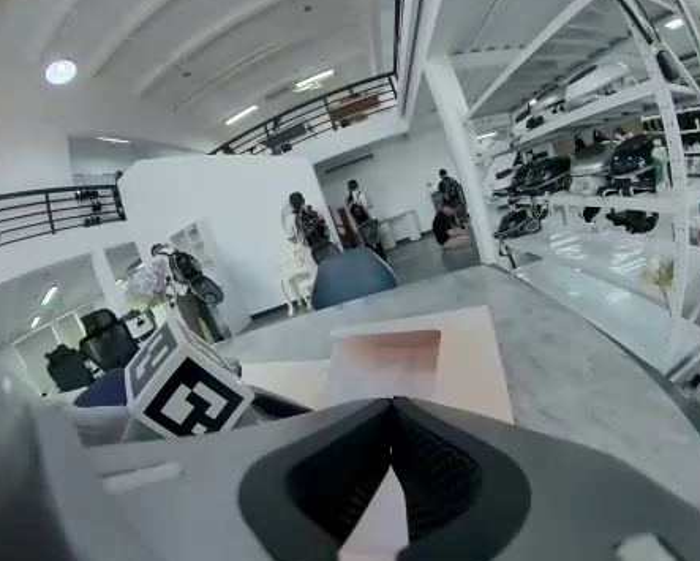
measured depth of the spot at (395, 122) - 4108 millimetres
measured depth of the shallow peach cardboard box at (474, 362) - 192 millimetres
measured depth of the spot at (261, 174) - 3443 millimetres
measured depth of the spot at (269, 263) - 3776 millimetres
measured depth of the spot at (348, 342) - 366 millimetres
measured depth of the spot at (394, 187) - 5174 millimetres
